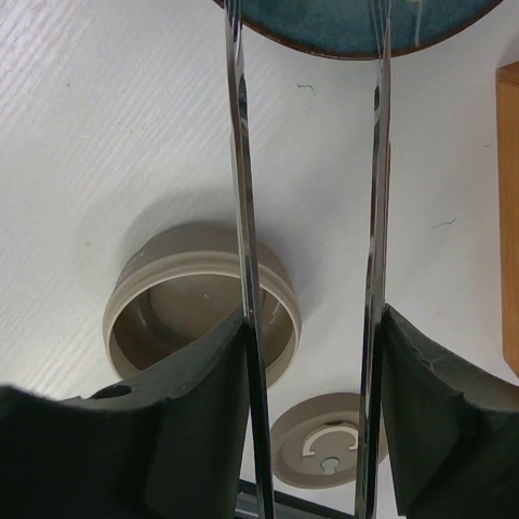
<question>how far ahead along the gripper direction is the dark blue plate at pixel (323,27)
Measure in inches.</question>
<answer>~5.1 inches</answer>
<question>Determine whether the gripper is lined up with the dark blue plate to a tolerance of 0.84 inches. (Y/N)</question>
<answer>N</answer>
